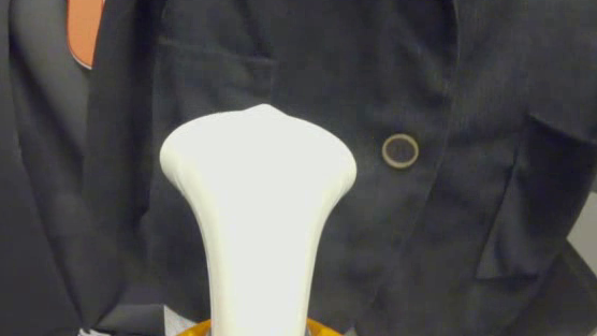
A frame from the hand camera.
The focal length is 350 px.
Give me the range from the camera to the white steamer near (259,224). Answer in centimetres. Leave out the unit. 12.1
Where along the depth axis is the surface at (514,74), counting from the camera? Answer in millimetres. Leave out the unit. 171
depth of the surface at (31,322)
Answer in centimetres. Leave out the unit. 74.8
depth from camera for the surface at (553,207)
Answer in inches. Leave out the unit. 8.2
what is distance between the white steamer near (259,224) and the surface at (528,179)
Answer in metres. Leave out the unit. 0.188
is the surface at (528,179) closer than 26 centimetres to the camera Yes
